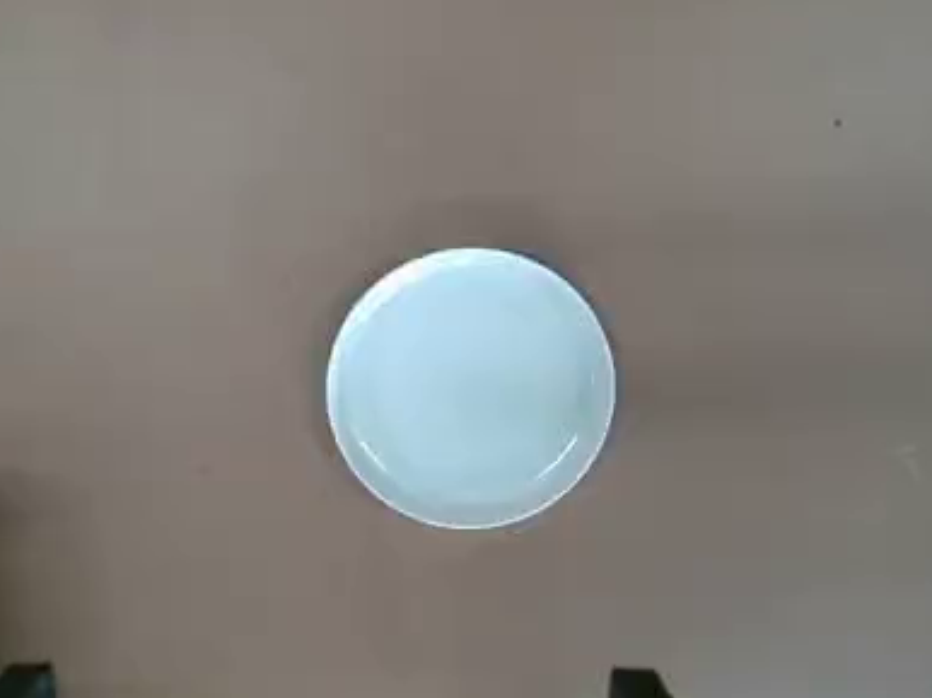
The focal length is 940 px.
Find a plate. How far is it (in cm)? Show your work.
Position in the image: (472, 363)
Opposite edges: (327, 388), (614, 388)
Size in pixels = 614 − 327 = 287 px
Actual size ≈ 18.6 cm
Distance from the camera = focal length × actual size / size in pixels = 940 × 18.6 / 287 = 60.9 cm
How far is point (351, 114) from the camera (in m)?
0.587
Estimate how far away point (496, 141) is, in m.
0.590
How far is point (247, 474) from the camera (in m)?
0.639
